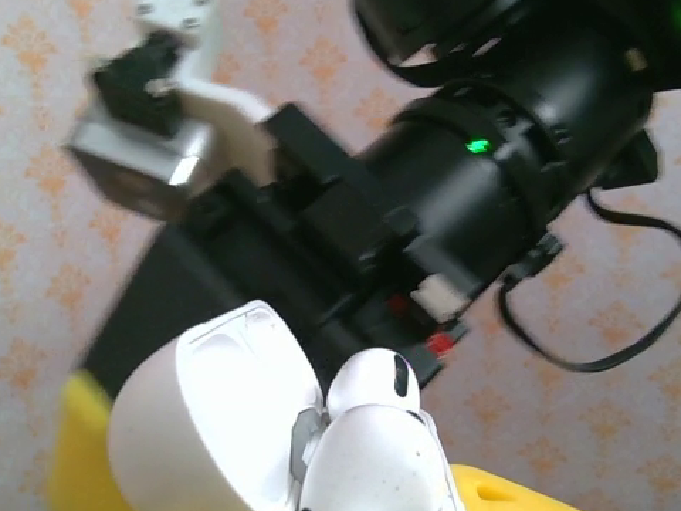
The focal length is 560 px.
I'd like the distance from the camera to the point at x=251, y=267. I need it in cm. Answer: ~12.5 cm
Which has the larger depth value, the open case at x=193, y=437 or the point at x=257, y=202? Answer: the point at x=257, y=202
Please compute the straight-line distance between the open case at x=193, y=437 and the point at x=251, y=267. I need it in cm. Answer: ~7.9 cm
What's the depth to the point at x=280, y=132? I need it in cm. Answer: ~12.2 cm
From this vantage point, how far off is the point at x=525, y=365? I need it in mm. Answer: ~671 mm
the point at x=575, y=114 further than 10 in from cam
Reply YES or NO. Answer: NO
